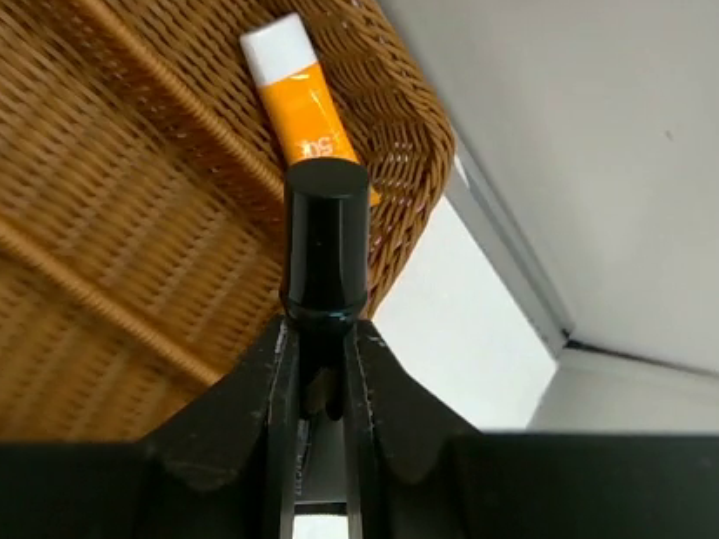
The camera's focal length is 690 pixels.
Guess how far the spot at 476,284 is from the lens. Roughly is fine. Looks like 55 centimetres.
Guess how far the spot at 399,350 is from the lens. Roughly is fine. Looks like 50 centimetres.
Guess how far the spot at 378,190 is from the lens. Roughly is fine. Looks like 40 centimetres.
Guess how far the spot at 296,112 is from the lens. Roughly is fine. Looks like 35 centimetres.
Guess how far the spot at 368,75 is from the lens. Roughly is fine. Looks like 37 centimetres.
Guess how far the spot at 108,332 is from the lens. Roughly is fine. Looks like 33 centimetres.
